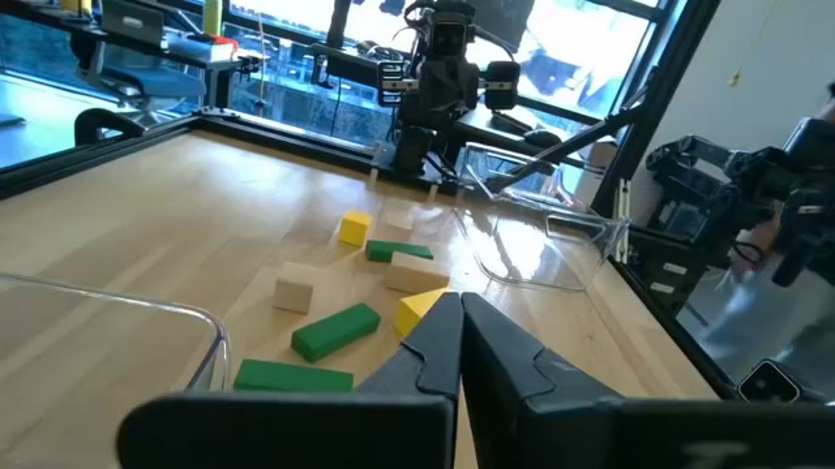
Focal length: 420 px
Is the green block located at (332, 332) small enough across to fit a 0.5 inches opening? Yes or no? No
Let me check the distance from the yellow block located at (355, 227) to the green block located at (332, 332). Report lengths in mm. 175
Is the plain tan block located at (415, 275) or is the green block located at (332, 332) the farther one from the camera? plain tan block
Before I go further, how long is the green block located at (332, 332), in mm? 73
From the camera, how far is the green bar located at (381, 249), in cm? 48.2
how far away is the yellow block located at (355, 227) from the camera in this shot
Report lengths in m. 0.498
